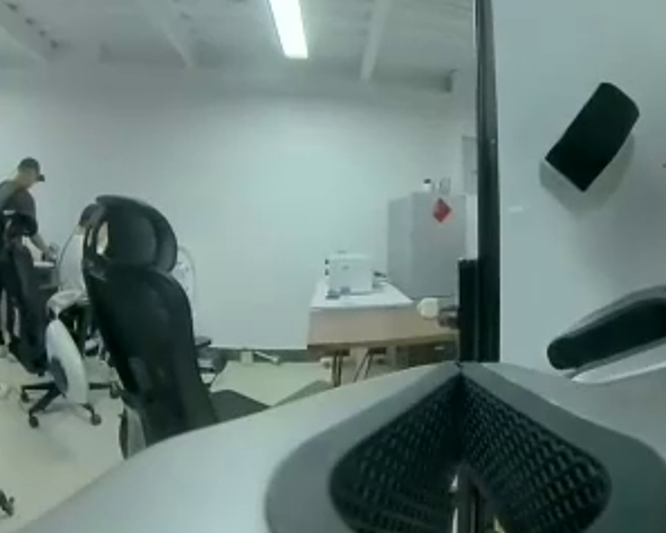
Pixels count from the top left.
Tell me the distance from the viewpoint to the point at (341,113).
About 3.15 m
depth of the point at (653,281)
About 0.24 m
Tell me how far into the scene the point at (330,97) sits, measured from the camera.
About 3.15 m
What's the distance to the point at (227,178) from the camera position?
About 3.20 m
What is the distance between the camera and the point at (402,146)?
About 3.16 m
